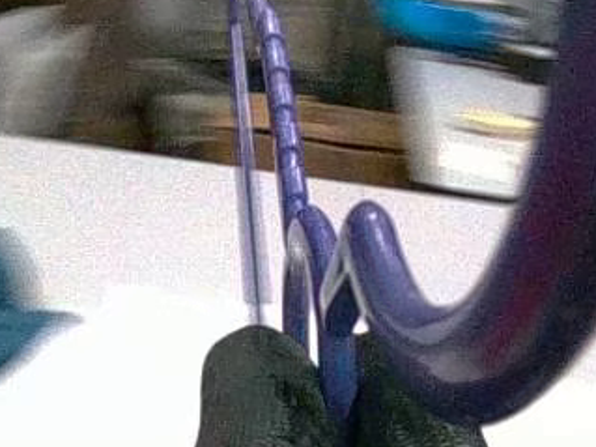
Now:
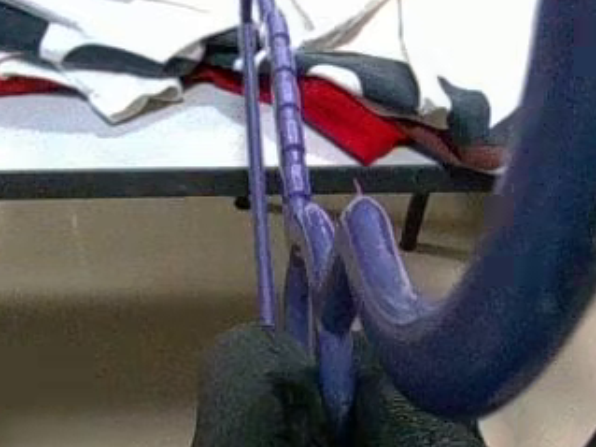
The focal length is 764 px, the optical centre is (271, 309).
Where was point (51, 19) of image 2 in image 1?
out of view
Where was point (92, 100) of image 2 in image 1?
out of view
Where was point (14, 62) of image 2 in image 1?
out of view
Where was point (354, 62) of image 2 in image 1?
out of view
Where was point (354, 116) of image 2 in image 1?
out of view
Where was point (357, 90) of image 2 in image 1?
out of view
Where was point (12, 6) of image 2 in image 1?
out of view
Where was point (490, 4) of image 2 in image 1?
out of view
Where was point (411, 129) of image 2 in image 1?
out of view
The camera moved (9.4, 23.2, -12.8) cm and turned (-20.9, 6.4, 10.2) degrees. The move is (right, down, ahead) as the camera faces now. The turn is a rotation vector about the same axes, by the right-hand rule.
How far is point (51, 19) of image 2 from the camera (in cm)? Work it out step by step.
In image 1: out of view, so can't triangulate
Depth ~ 33.8 cm
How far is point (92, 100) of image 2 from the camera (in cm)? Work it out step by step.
In image 1: out of view, so can't triangulate
Depth ~ 34.1 cm
